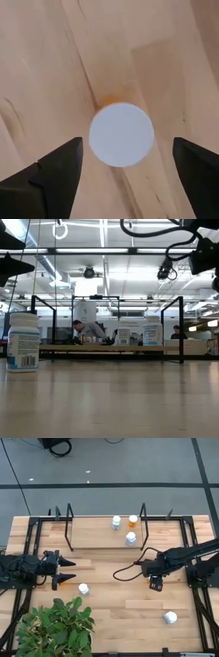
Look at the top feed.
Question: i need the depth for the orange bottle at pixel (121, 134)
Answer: Roughly 13.8 cm.

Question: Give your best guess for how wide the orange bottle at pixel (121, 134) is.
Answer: 4.5 cm, roughly.

